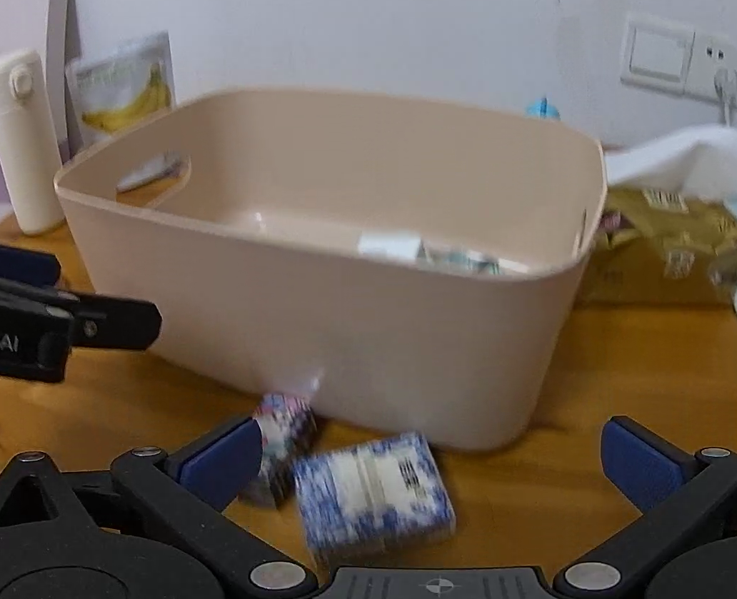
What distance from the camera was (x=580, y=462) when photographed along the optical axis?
250 mm

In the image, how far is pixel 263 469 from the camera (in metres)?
0.228

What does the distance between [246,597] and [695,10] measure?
707mm

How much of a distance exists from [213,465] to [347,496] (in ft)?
0.417

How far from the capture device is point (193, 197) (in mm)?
403

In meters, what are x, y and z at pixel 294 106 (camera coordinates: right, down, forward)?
(-0.060, -0.148, 0.392)

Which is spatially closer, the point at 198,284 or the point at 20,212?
the point at 198,284

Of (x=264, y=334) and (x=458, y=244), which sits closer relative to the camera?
(x=264, y=334)

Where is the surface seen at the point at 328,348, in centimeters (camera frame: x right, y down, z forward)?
(-1.7, 2.1, 23.0)

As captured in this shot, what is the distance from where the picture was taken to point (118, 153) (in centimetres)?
32.3

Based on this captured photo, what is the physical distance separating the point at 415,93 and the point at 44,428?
564mm

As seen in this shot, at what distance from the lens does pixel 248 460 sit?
120mm

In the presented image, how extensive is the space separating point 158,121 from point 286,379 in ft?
0.728

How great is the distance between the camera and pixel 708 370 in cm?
29.3

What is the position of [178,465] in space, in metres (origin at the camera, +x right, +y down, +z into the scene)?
(-0.037, 0.032, 0.095)

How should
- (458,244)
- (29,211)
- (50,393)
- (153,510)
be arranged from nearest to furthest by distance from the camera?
(153,510) → (50,393) → (458,244) → (29,211)

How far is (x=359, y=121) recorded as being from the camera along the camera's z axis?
0.379 metres

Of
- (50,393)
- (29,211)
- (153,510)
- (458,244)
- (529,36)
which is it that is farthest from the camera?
(529,36)

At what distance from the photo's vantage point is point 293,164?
1.376ft

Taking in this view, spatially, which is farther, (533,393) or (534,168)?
(534,168)

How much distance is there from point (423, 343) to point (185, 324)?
13.3 centimetres

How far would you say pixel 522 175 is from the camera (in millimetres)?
347

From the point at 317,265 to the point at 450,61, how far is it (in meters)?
0.513
